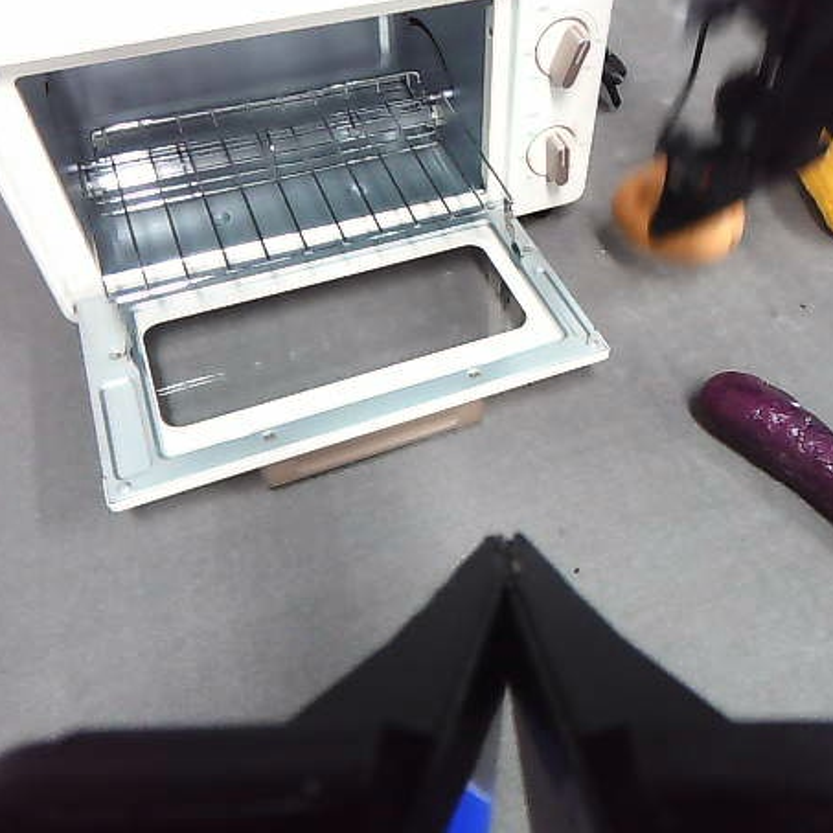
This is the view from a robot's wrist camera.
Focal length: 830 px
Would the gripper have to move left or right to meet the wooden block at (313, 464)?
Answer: left
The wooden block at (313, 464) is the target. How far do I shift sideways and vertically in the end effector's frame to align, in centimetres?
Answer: left by 11.3 cm; down by 13.9 cm
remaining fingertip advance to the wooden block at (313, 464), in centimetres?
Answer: 33.7 cm
